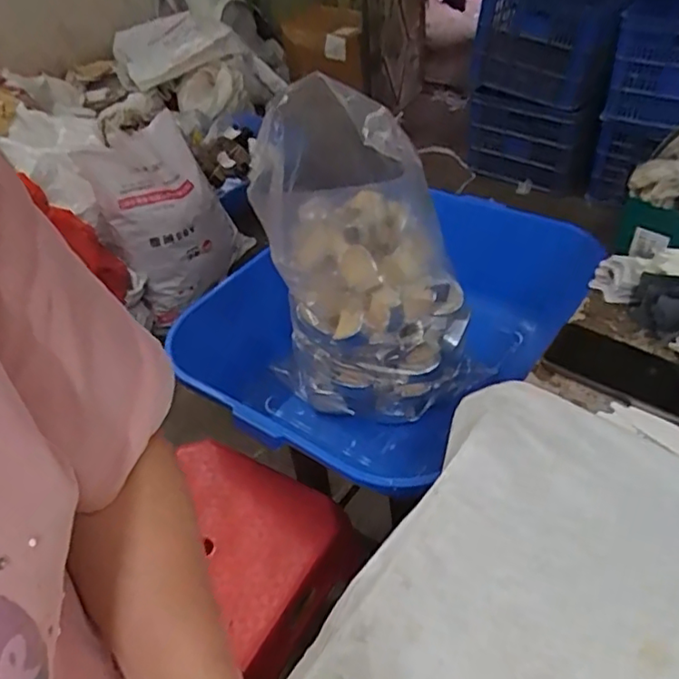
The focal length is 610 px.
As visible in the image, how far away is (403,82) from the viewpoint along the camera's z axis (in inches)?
100.11

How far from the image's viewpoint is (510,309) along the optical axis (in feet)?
3.690

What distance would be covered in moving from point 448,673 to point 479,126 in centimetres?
224.5

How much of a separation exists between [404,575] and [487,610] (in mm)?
72

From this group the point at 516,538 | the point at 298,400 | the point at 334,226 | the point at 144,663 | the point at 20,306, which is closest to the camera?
the point at 20,306

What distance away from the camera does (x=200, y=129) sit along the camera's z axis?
232.7cm

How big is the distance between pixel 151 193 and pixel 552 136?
1.417 m

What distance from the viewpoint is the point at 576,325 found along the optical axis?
72.7 centimetres

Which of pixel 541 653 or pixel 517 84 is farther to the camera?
pixel 517 84

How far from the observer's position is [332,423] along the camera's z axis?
97.5 centimetres

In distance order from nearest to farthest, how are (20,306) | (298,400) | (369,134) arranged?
(20,306), (369,134), (298,400)

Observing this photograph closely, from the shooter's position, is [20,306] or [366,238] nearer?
[20,306]

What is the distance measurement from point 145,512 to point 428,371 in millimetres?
590

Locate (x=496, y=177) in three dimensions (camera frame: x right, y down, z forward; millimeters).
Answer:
(615, -637, 2415)

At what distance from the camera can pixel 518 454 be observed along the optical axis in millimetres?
599

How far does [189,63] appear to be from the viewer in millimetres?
2613

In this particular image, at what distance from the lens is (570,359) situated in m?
0.728

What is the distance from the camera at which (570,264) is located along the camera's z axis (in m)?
0.992

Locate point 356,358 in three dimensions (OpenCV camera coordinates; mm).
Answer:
(24, 26, 864)

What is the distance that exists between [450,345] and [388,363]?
0.099m

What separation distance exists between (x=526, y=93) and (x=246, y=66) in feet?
3.850

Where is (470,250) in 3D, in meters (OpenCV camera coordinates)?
(0.246, -0.168, 1.154)

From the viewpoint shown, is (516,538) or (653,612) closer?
(653,612)
